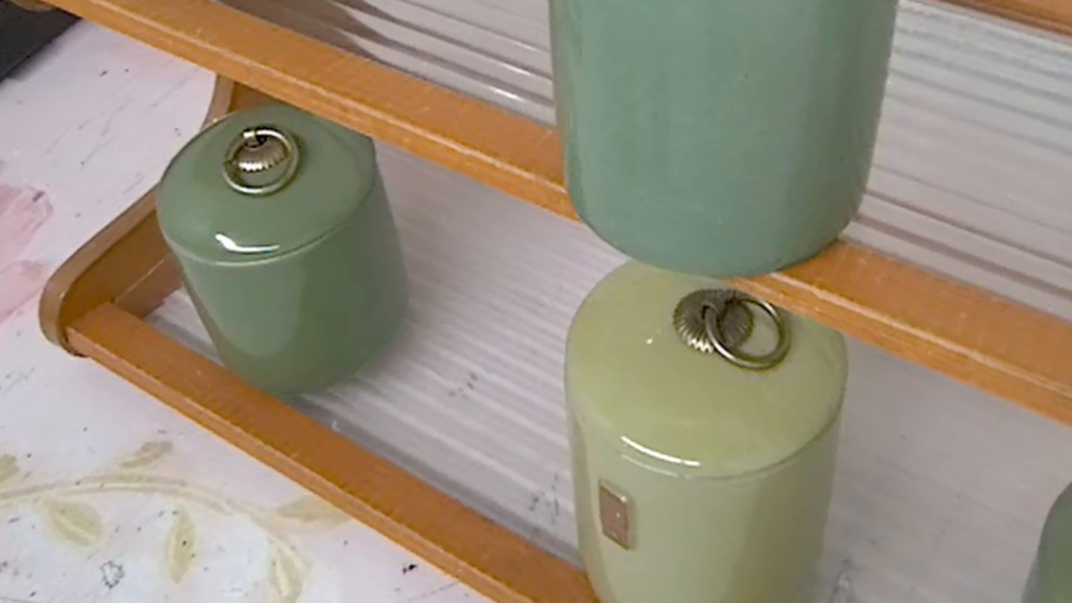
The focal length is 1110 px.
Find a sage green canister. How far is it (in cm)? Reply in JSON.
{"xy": [268, 202], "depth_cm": 36.5}
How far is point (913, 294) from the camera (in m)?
0.251
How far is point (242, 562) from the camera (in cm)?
38.5
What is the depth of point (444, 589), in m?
0.376
